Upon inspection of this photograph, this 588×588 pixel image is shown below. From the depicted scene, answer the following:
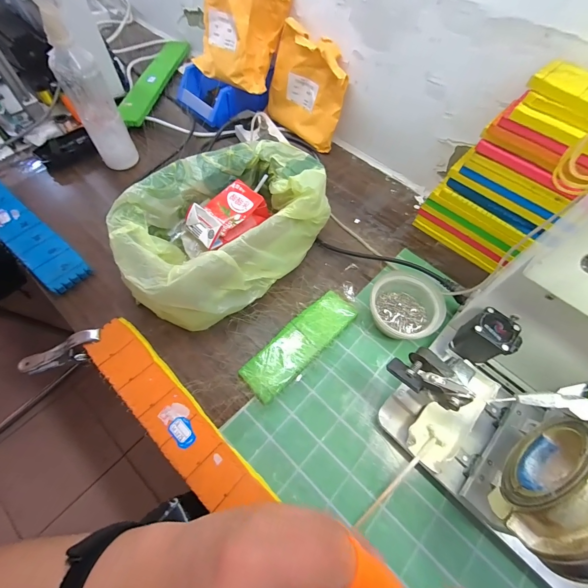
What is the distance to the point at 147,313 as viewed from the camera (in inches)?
17.37

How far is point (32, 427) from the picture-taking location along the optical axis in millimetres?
973

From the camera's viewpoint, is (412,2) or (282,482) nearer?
(282,482)

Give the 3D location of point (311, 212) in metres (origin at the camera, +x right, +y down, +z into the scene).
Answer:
(0.024, -0.115, 0.426)

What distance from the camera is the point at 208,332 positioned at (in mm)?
435

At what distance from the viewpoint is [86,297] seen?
1.489ft

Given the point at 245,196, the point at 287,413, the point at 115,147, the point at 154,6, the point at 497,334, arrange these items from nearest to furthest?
the point at 497,334, the point at 287,413, the point at 245,196, the point at 115,147, the point at 154,6

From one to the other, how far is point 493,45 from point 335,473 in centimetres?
56.5

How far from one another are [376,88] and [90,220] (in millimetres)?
545

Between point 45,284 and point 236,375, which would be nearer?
point 236,375

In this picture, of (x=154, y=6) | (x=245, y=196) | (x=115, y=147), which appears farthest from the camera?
(x=154, y=6)

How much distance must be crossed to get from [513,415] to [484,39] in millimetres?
471

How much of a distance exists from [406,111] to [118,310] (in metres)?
0.570

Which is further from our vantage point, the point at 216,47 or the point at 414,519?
the point at 216,47

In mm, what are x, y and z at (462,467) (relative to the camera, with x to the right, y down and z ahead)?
(190, 196, 342)

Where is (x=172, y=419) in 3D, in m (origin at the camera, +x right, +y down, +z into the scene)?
(-0.141, 0.146, 0.353)

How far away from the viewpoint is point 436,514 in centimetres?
33.8

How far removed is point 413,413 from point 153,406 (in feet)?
1.011

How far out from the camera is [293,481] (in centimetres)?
35.0

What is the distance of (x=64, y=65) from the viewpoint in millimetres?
429

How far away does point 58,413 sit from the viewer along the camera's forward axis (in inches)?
37.99

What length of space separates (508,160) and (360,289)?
0.251 meters

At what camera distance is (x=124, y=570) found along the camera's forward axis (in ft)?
0.641
